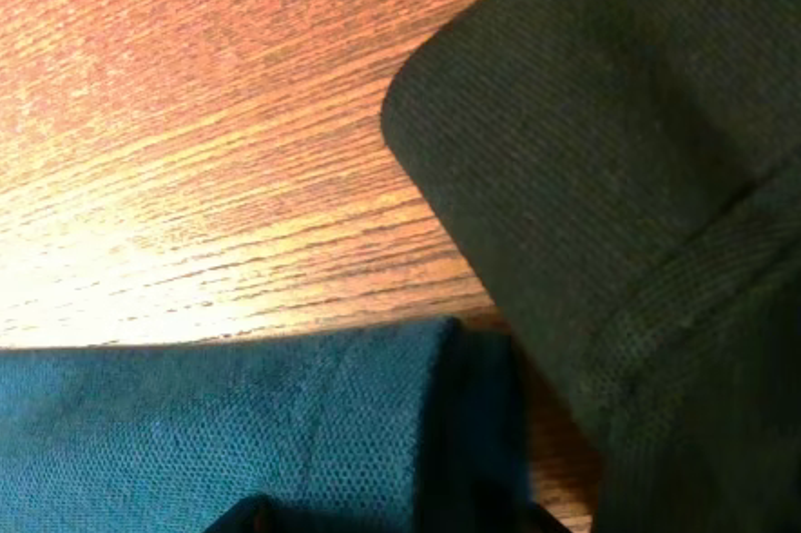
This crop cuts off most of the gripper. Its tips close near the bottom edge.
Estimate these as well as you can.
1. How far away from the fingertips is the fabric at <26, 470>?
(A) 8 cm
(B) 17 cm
A
